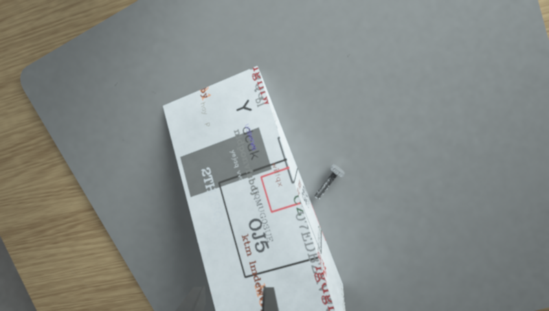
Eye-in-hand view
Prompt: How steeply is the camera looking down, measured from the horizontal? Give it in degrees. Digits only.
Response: 73

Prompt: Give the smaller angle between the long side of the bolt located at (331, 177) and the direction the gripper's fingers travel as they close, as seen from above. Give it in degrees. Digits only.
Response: 56

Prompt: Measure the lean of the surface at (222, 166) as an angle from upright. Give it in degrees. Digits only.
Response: 69

